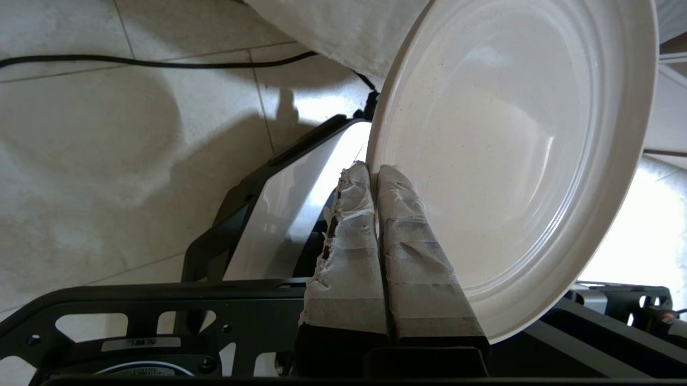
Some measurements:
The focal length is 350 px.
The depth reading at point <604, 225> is two hundred three millimetres.
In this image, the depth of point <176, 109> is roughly five hundred seventy-eight millimetres.
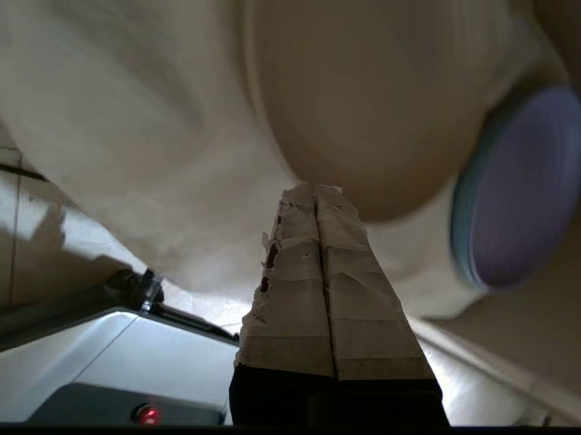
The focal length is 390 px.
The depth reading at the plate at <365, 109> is two hundred forty-five millimetres.
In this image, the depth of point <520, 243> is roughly four hundred twenty-two millimetres.
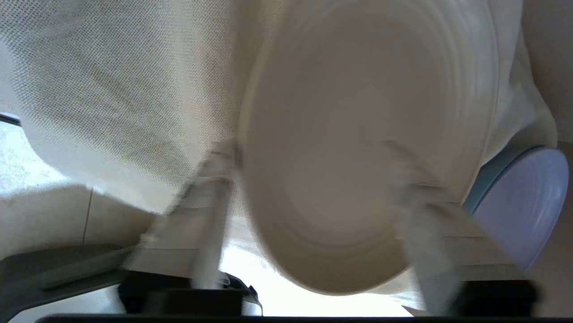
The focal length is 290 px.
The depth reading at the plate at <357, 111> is one hundred sixty-five millimetres.
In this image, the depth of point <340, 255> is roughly one hundred seventy-six millimetres.
